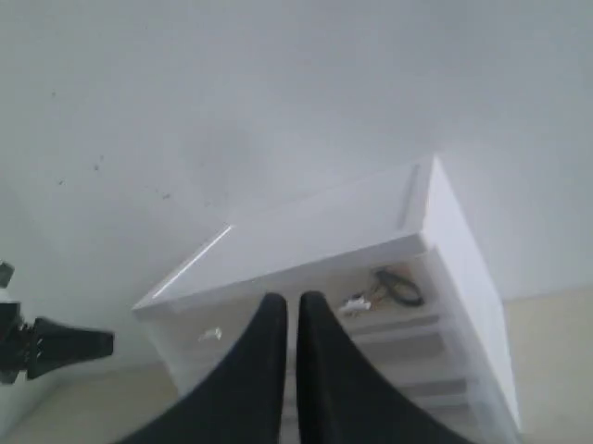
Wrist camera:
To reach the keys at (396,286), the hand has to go right.
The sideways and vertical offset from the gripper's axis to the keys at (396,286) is 3.8 inches to the right and 5.8 inches down.
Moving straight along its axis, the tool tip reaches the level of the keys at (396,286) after 10.4 inches.
